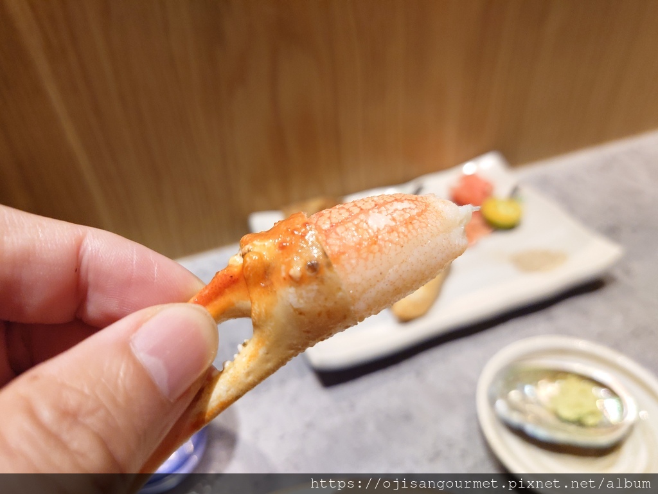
(1) Give the depth of the crab leg meat located at (318, 286) relative to the camera.
Solution: 170 millimeters
(2) does the spot at (567, 35) sit further than 600 millimeters away from the lens
Solution: no
(3) Which is closer to where the photo was taken from, the dollop of sauce located at (576, 401) or the spot at (13, 254)?
Solution: the spot at (13, 254)
(4) Looking at this photo, what's the depth of the spot at (255, 137)?
Solution: 332 millimeters
(5) how far away is the dollop of sauce located at (576, 401) from the crab leg meat located at (318, 286)
Solution: 149 millimeters
(6) Depth to the spot at (15, 6), please.
Solution: 257 millimeters
(7) what is distance between the spot at (15, 6) and the spot at (255, 137)
Solution: 120 millimeters
